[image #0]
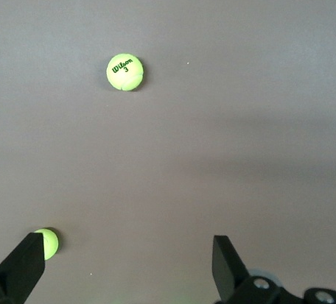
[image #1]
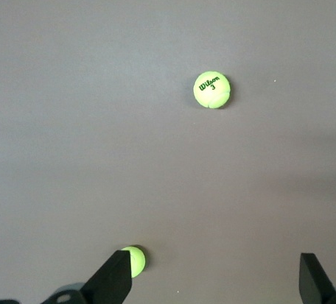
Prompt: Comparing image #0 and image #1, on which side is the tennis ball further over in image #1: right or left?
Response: right

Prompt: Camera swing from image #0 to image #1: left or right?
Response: left

